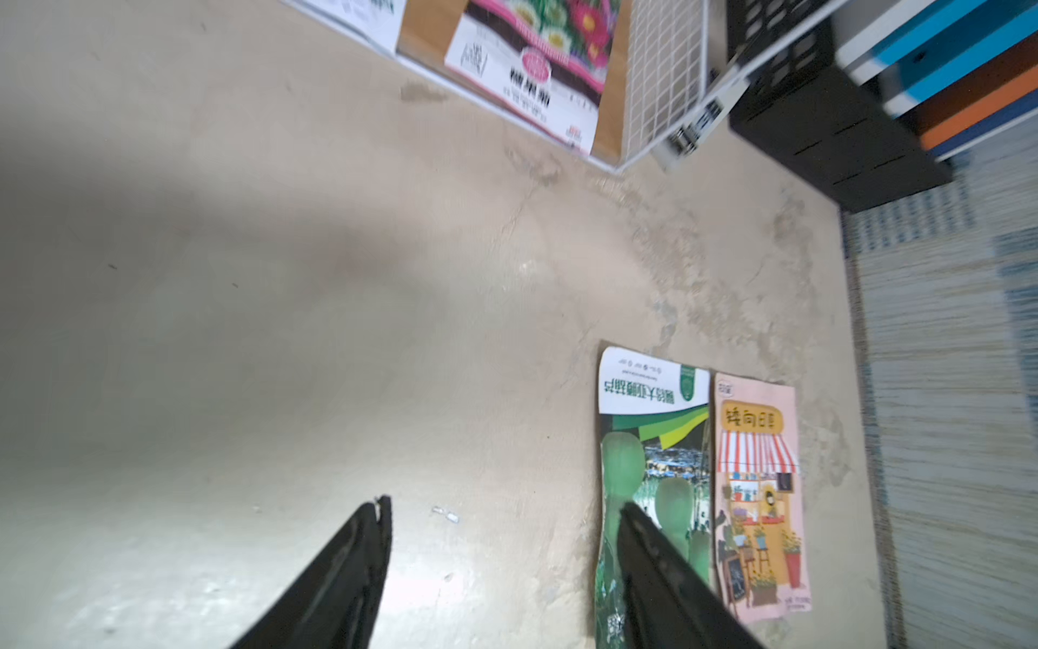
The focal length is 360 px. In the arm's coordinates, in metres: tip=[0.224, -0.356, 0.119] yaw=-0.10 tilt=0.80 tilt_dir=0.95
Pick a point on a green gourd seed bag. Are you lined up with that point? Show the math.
Green gourd seed bag: at (652, 449)
Spot straight below the gripper: (410, 459)
Gap right in the image ≈ 0.169 m
Gap up in the image ≈ -0.005 m, after correcting for the viewing angle (in raw pixels, the point is above the landing spot)
Image right, in the arm's axes = (cos(yaw), sin(yaw)) = (cos(-0.10), sin(-0.10)) = (0.995, -0.100)
Image up, in the arm's axes = (-sin(yaw), cos(yaw)) = (0.100, 0.995)
Move = gap right × image right + gap up × image up = 0.169 × (0.995, -0.100) + (-0.005) × (0.100, 0.995) = (0.168, -0.022) m
Target = tip + move = (0.224, -0.356) + (0.168, -0.022) = (0.392, -0.378) m
Length of the move = √(0.168² + (-0.022)²) = 0.169 m
Lined up (within 0.02 m)? 0.169 ≥ 0.02, so no
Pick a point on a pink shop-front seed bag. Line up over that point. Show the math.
Pink shop-front seed bag: at (758, 484)
Spot straight below the gripper: (410, 459)
Gap right in the image ≈ 0.288 m
Gap up in the image ≈ -0.038 m
Image right, in the arm's axes = (cos(yaw), sin(yaw)) = (cos(-0.10), sin(-0.10)) = (0.995, -0.100)
Image up, in the arm's axes = (-sin(yaw), cos(yaw)) = (0.100, 0.995)
Move = gap right × image right + gap up × image up = 0.288 × (0.995, -0.100) + (-0.038) × (0.100, 0.995) = (0.283, -0.067) m
Target = tip + move = (0.224, -0.356) + (0.283, -0.067) = (0.507, -0.423) m
Length of the move = √(0.283² + (-0.067)²) = 0.291 m
Already lined up (within 0.02 m)? 0.291 ≥ 0.02, so no
